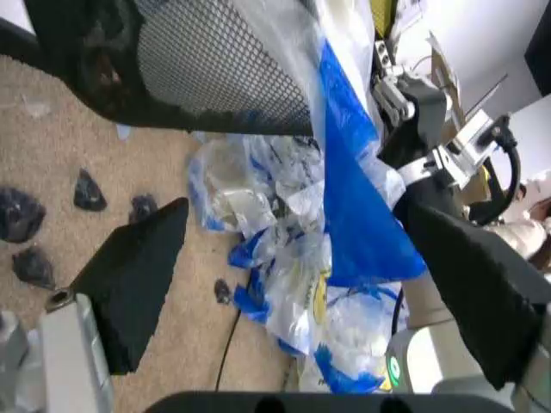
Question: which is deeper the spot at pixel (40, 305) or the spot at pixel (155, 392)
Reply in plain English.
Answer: The more distant is the spot at pixel (155, 392).

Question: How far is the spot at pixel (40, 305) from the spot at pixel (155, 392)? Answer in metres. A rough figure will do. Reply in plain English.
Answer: Roughly 0.22 m.

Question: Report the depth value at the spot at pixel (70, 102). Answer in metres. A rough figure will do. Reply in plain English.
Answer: Depth: 0.50 m.

